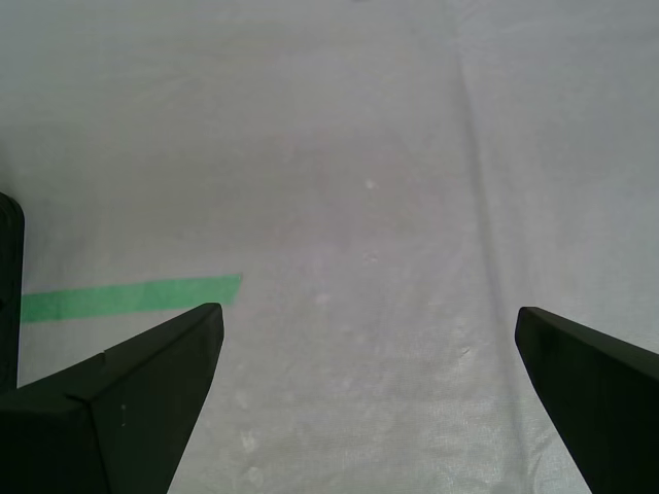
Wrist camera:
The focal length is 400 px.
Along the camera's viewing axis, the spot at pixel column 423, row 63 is 28.4 centimetres out.
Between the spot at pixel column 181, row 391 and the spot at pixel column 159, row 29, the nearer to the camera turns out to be the spot at pixel column 181, row 391.
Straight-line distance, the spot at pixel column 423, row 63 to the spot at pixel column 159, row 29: 19.2 centimetres.
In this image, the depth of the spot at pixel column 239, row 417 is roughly 24.5 centimetres.
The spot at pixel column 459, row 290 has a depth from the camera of 25.8 centimetres.
